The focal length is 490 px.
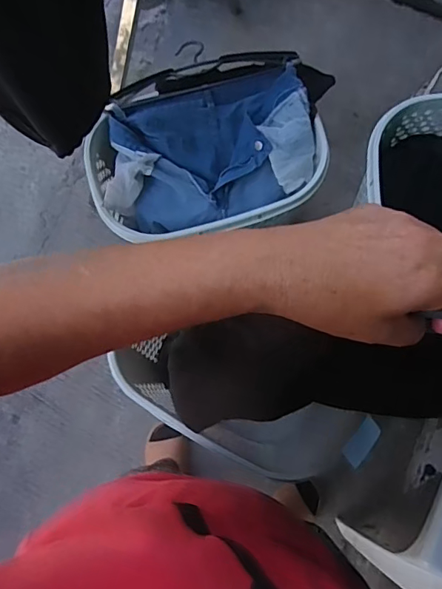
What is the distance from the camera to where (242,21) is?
1.467 m

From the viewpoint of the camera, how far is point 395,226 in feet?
0.848

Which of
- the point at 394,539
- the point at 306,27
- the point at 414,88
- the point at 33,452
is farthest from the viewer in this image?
the point at 306,27

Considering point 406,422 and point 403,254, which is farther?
point 406,422

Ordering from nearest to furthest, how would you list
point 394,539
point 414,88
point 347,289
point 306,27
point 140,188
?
point 347,289, point 140,188, point 394,539, point 414,88, point 306,27

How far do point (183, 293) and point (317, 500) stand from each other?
3.406 feet

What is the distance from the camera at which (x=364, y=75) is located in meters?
1.372

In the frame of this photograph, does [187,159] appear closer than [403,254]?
No

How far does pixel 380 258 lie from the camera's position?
0.248 meters

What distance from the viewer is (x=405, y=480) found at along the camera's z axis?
1.110m

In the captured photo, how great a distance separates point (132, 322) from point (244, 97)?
2.670ft

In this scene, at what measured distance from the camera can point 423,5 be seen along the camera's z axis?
1.438 metres

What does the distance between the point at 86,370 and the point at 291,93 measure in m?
0.826

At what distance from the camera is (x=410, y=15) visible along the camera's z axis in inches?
56.68

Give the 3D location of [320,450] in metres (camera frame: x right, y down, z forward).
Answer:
(0.192, 0.303, 0.959)

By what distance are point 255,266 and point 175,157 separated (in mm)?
749

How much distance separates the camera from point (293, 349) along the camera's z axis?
64.0 cm

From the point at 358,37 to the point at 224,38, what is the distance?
1.274ft

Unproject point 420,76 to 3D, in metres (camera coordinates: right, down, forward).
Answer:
(0.536, -0.587, 1.329)

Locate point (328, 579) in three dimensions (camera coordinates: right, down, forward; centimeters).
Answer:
(7.5, 20.0, 34.6)

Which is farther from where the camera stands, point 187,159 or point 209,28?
point 209,28

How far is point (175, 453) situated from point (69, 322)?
3.197ft

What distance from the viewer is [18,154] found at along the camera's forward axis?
4.551ft
